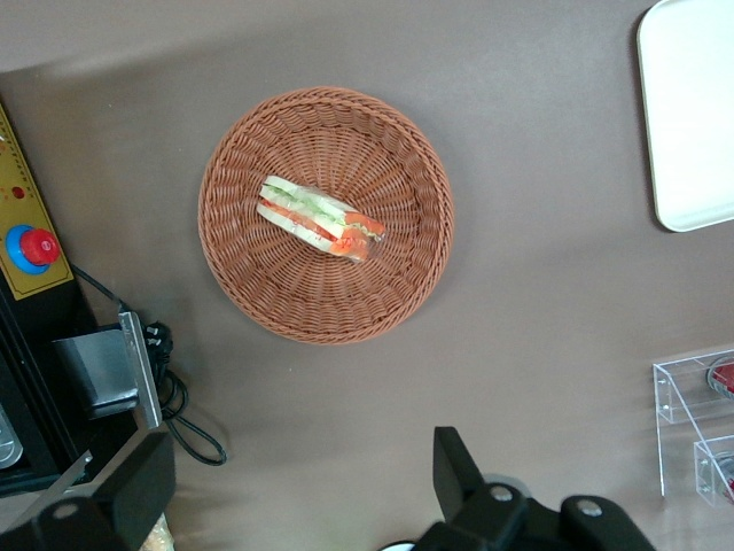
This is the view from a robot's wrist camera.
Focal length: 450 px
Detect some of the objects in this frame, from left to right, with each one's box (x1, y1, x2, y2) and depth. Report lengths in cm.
- black yellow control box: [0, 104, 73, 300], 50.8 cm
- brown wicker basket: [198, 87, 453, 344], 52.4 cm
- wrapped sandwich: [257, 176, 385, 262], 44.5 cm
- white tray: [638, 0, 734, 232], 50.3 cm
- clear acrylic rack: [653, 349, 734, 511], 62.2 cm

